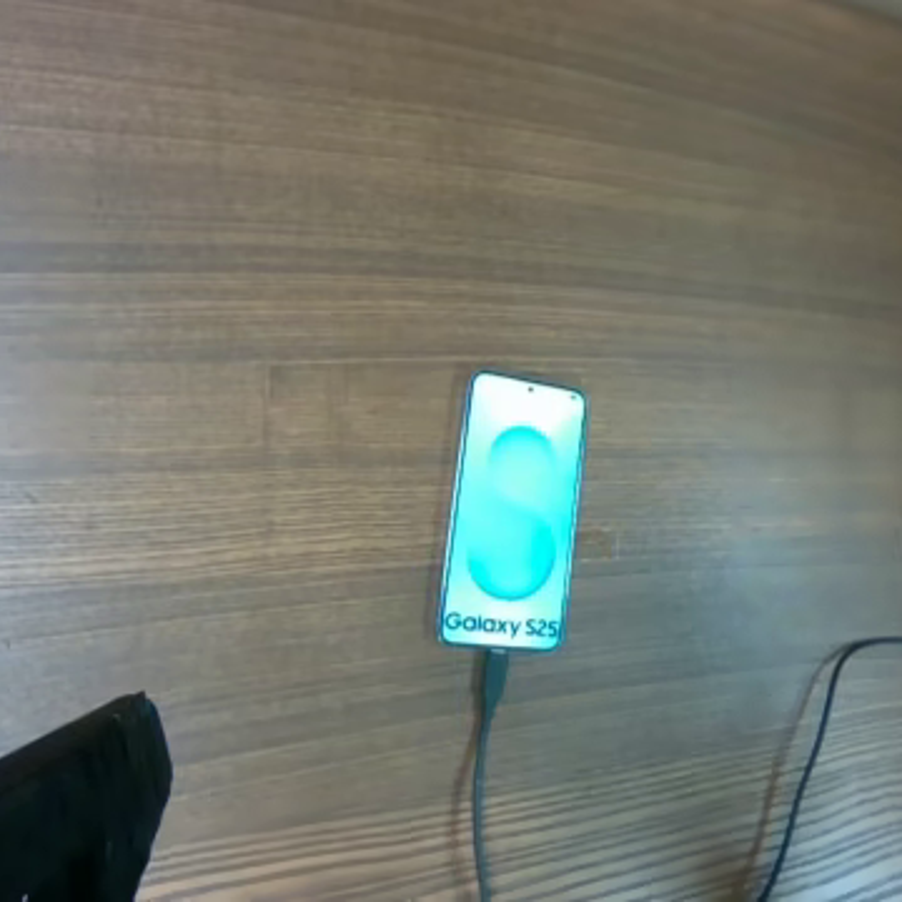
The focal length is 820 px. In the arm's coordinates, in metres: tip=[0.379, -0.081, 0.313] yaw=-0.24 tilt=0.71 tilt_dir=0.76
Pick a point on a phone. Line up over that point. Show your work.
Phone: pixel (524, 429)
Where the gripper would land: (283, 598)
Error right in the image: about 0.121 m
Error up in the image: about 0.090 m
Image right, in the arm's axes = (cos(yaw), sin(yaw)) = (cos(-0.24), sin(-0.24)) = (0.971, -0.238)
Image up, in the arm's axes = (-sin(yaw), cos(yaw)) = (0.238, 0.971)
Move = error right * image right + error up * image up = 0.121 * (0.971, -0.238) + 0.090 * (0.238, 0.971) = (0.139, 0.059) m
Goal = tip + move = (0.379, -0.081) + (0.139, 0.059) = (0.518, -0.022) m
Length of the move = sqrt(0.139^2 + 0.059^2) = 0.151 m
Lined up to begin with (within 0.02 m)? 0.151 >= 0.02, so no
